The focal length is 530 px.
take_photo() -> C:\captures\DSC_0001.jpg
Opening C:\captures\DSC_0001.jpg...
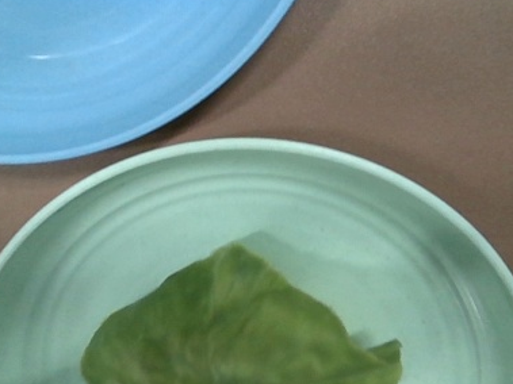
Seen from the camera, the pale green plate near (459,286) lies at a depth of 6.7 inches.
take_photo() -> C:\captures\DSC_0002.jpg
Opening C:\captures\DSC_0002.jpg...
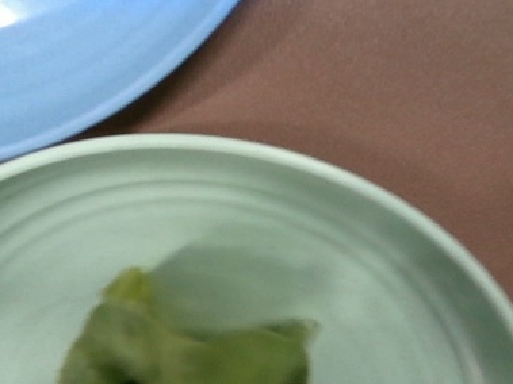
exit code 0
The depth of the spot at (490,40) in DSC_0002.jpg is 5.3 inches.
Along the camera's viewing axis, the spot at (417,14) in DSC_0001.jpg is 6.6 inches out.
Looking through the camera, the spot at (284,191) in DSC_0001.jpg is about 6.5 inches away.
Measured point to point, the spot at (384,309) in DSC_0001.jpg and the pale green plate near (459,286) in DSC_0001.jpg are 1.0 inches apart.
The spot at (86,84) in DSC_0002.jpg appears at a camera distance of 4.7 inches.
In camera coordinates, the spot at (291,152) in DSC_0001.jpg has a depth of 5.9 inches.
